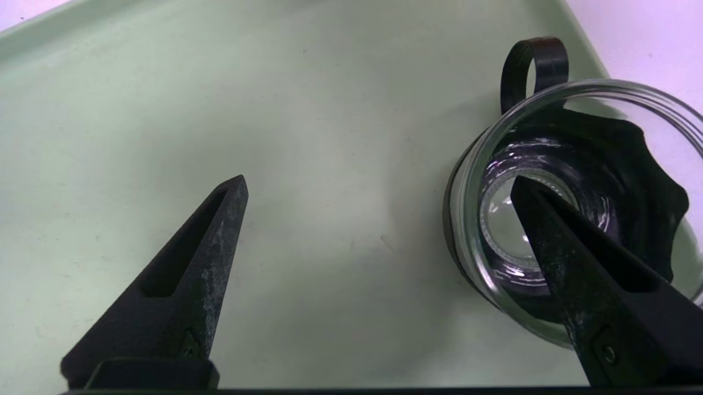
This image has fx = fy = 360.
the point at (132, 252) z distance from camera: 16 centimetres
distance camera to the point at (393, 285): 15 centimetres
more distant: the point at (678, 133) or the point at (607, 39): the point at (607, 39)
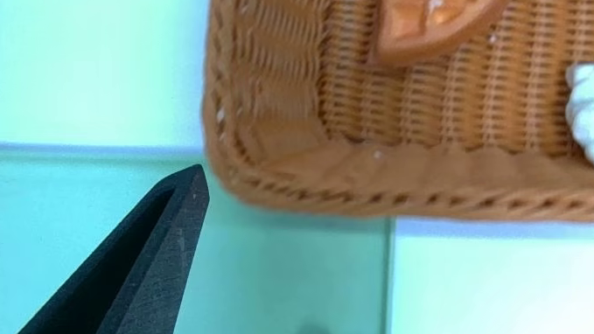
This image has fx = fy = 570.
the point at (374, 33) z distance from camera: 31 centimetres
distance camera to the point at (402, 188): 25 centimetres
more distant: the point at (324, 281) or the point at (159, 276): the point at (324, 281)
